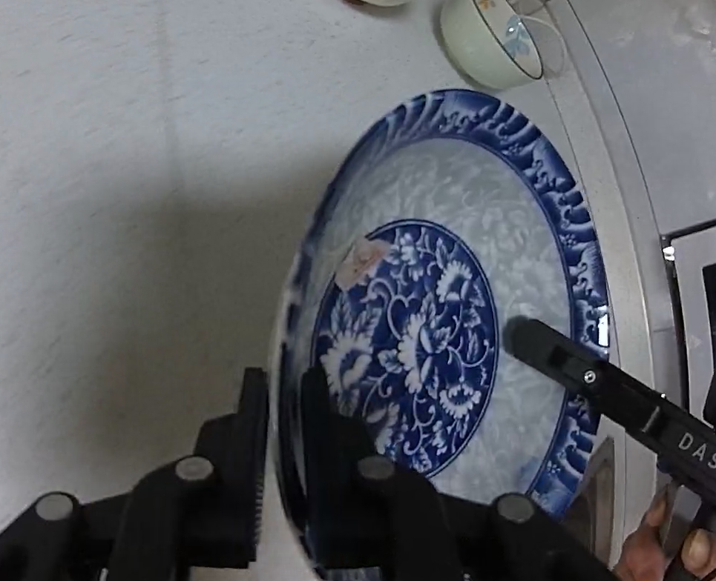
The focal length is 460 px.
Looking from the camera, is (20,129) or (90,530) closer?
(90,530)

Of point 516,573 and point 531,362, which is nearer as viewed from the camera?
point 516,573

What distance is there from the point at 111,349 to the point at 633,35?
65.9 cm

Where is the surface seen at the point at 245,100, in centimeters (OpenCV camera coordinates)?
(-5.6, -9.8, 21.4)

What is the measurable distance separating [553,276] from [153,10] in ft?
0.77

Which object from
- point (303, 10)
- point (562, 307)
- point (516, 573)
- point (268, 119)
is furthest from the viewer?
point (303, 10)

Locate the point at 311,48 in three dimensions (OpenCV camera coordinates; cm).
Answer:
(-2.5, -15.0, 25.3)

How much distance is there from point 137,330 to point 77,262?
0.04m

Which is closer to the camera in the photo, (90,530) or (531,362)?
(90,530)

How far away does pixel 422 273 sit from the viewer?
0.540ft

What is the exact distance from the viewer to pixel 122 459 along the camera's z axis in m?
0.15

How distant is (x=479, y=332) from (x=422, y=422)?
0.04m

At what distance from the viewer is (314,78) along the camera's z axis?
0.25 meters

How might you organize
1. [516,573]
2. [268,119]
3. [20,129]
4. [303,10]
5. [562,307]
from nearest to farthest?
[516,573] < [20,129] < [562,307] < [268,119] < [303,10]

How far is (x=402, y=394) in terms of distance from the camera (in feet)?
0.51

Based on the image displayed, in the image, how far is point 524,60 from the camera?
0.38 m

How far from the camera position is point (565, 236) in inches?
7.38

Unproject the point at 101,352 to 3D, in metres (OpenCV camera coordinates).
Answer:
(-0.095, 0.025, 0.151)

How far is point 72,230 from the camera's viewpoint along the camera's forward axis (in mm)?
149

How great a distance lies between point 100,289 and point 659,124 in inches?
24.22

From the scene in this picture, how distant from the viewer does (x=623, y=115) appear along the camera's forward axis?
496mm

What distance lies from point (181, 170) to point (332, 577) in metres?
0.17

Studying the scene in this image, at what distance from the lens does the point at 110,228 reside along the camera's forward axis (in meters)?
0.16
